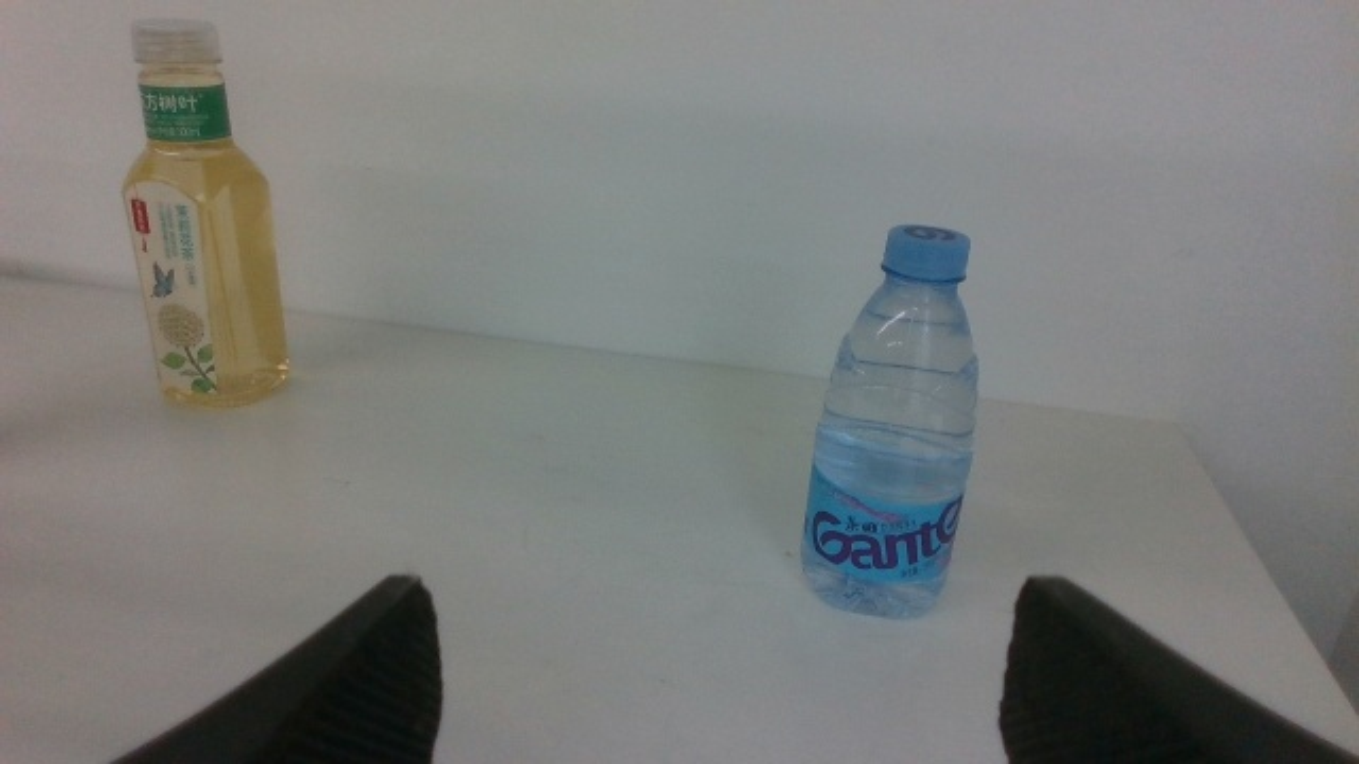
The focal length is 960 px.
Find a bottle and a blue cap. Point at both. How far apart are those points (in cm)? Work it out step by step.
Bottle: pixel (899, 414), depth ≈ 37.5 cm
Blue cap: pixel (926, 251), depth ≈ 35.1 cm
Difference in the image plane ≈ 6.1 cm
Depth difference = 37.5 − 35.1 = 2.4 cm
Total distance = √(difference in the image plane² + depth difference²) = √(6.1² + 2.4²) = 6.6 cm
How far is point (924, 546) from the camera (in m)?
0.395
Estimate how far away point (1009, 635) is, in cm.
41.2
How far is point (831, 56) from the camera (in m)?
0.573
